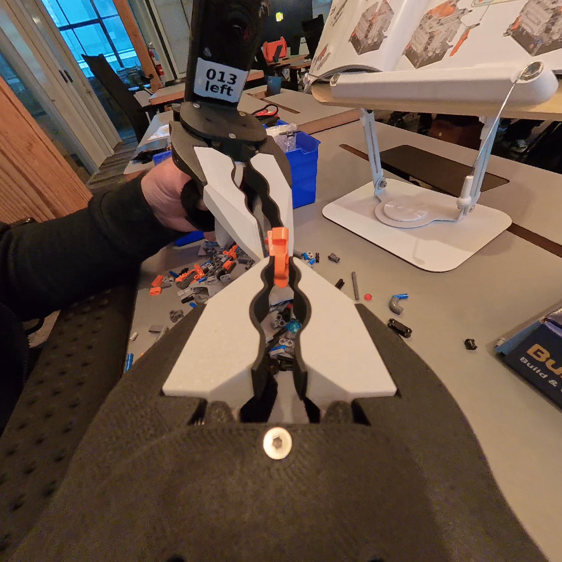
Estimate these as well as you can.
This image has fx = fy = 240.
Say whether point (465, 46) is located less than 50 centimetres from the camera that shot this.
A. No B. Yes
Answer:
B
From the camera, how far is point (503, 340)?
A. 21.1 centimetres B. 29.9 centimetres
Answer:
A
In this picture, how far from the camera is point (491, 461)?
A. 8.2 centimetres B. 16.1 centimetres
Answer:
B
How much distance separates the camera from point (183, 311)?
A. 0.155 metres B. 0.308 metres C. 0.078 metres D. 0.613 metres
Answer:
B
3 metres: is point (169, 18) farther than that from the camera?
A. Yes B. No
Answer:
A
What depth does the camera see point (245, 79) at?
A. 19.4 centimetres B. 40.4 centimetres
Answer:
A
